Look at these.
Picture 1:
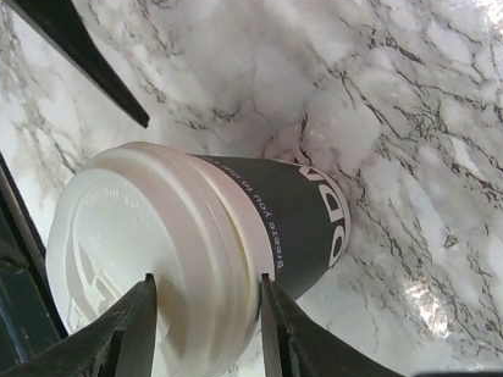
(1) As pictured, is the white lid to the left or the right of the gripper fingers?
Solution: left
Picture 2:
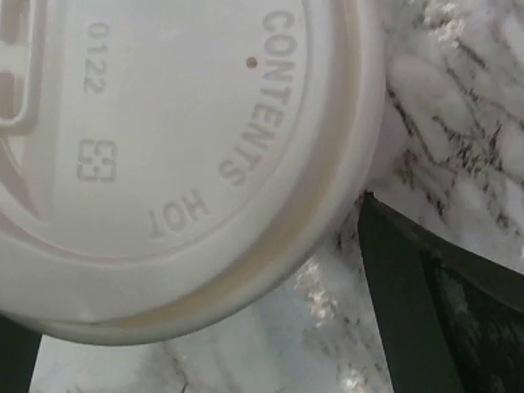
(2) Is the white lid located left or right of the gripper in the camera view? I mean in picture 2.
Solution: left
